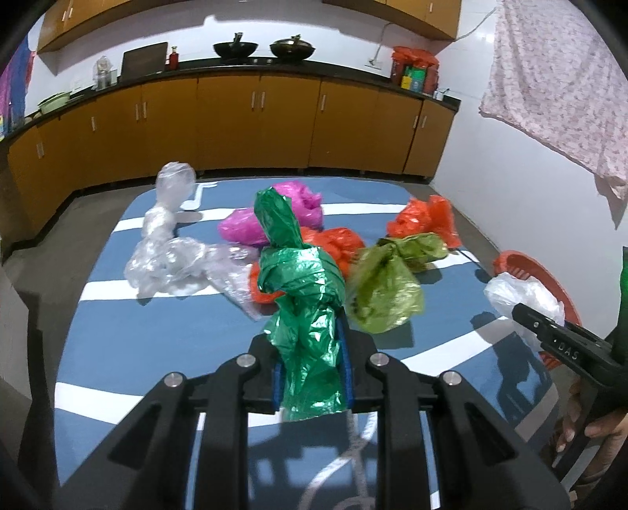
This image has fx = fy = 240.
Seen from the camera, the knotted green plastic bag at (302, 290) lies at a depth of 9.8 cm.
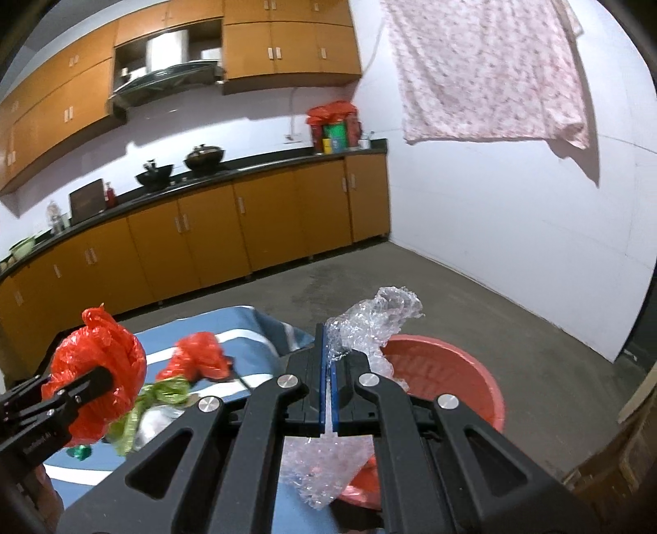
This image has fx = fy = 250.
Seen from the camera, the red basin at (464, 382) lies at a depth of 30.8 cm.
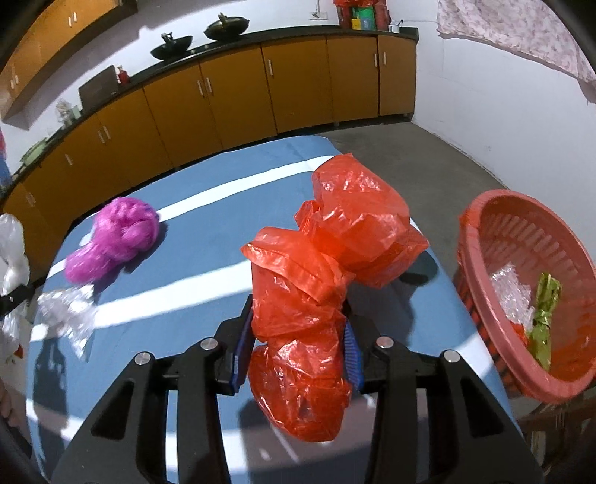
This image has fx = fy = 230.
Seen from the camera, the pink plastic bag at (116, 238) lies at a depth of 18.4 cm.
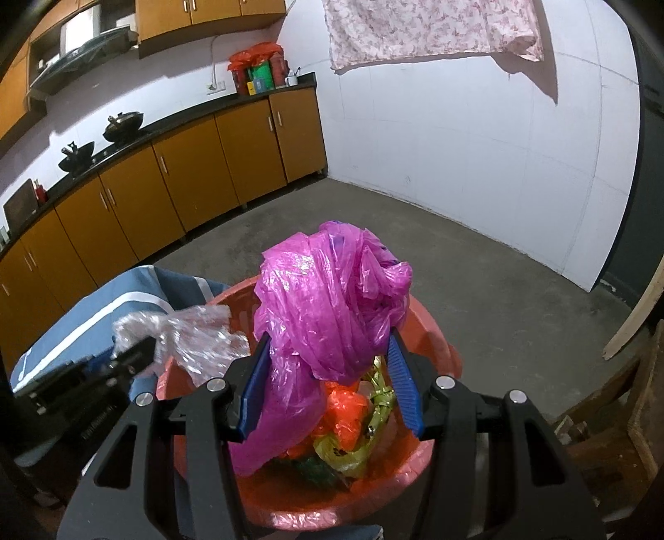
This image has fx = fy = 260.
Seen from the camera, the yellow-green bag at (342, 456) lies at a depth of 20.5 cm.
